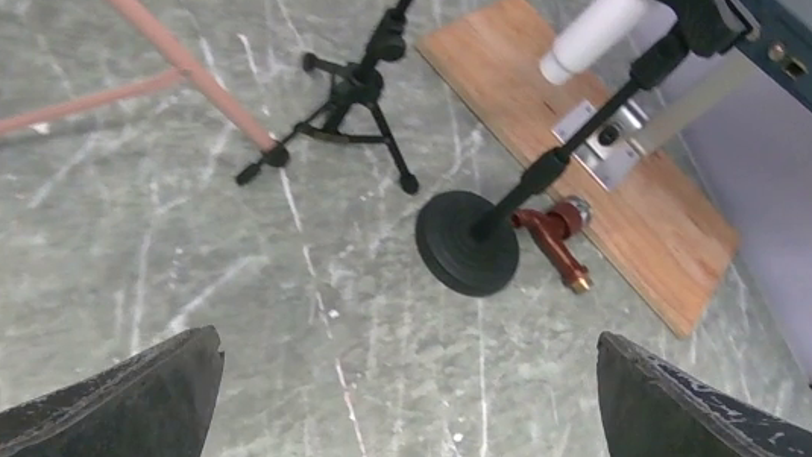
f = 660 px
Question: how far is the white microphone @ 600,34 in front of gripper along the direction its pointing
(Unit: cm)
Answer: About 32.5 cm.

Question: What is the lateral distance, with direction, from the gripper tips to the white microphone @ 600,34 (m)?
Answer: Looks like 0.118 m to the right.

